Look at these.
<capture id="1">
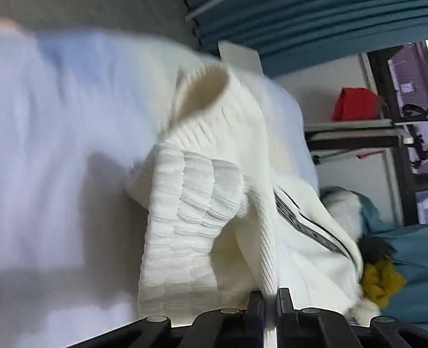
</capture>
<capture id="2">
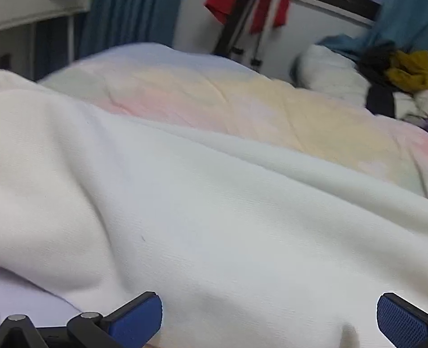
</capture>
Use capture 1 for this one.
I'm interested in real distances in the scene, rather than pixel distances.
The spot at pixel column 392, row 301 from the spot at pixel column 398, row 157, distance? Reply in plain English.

Best guess: 0.84 meters.

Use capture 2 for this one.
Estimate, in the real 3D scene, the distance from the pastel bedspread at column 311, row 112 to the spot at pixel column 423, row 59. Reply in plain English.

Roughly 1.06 meters.

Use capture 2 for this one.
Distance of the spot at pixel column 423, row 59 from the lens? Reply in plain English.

It's about 1.23 meters away.

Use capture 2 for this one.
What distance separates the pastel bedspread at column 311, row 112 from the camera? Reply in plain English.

0.59 meters or so.

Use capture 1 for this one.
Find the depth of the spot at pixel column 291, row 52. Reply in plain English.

It's roughly 1.69 meters from the lens.

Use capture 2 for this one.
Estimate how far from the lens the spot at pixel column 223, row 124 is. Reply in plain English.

It's 0.45 meters away.

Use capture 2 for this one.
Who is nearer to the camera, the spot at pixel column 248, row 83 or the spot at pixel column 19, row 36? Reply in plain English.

The spot at pixel column 248, row 83 is closer to the camera.

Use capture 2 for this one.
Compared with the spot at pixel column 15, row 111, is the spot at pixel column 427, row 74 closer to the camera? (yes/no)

No

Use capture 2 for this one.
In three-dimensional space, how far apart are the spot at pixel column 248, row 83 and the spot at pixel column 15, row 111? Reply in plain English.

It's about 0.46 meters.

